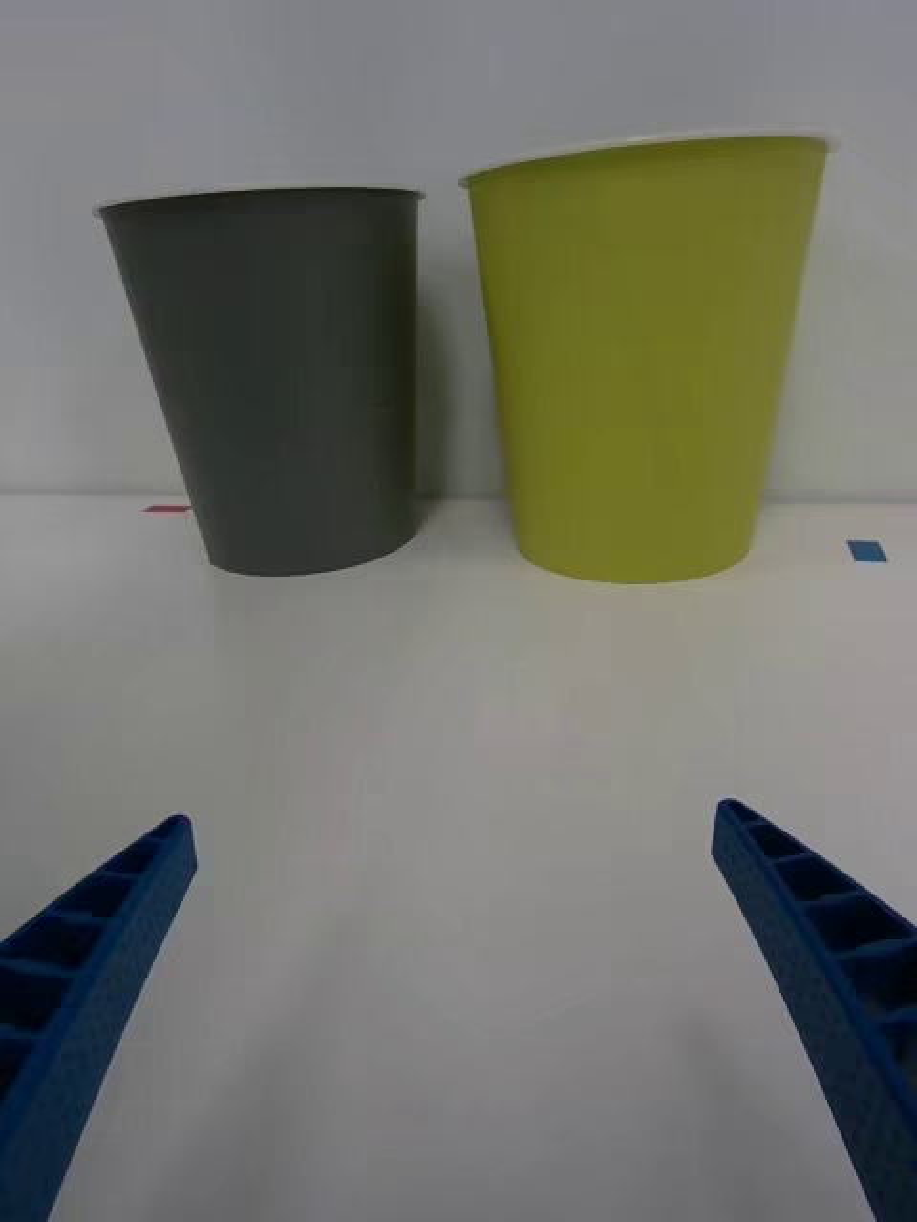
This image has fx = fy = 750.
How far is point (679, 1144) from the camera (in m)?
0.167
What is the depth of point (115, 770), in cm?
31.4
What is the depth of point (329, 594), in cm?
47.3
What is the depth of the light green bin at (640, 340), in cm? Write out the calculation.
Actual size ≈ 23.3 cm
Edges: (644, 144), (705, 573)
Apparent size = √((705 − 644)² + (573 − 144)²) = 433 px
Distance from the camera = focal length × actual size ÷ apparent size = 750 × 23.3 ÷ 433 = 40.4 cm
